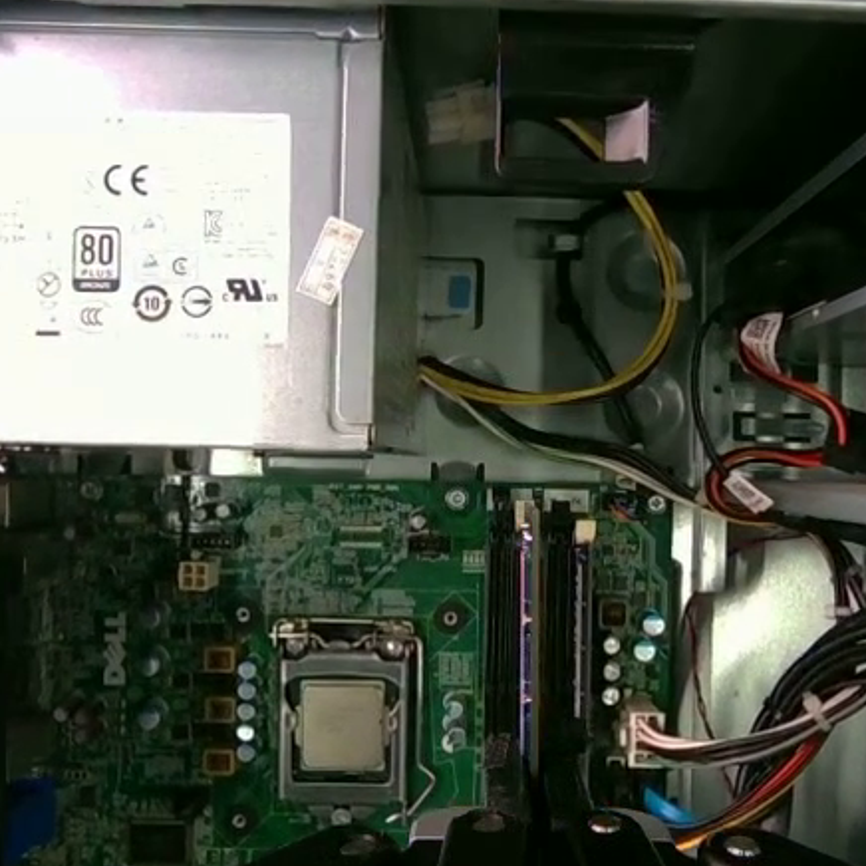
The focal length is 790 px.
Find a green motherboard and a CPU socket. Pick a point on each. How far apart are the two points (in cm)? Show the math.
Green motherboard: at (253, 650), depth ≈ 28.3 cm
CPU socket: at (350, 670), depth ≈ 27.9 cm
Gap in the image plane ≈ 3.6 cm
Depth gap = 28.3 - 27.9 = 0.4 cm
Straight-line distance = √(gap in the image plane² + depth gap²) = √(3.6² + 0.4²) = 3.6 cm
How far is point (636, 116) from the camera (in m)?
0.148
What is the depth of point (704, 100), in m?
0.188
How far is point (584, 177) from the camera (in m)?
0.149
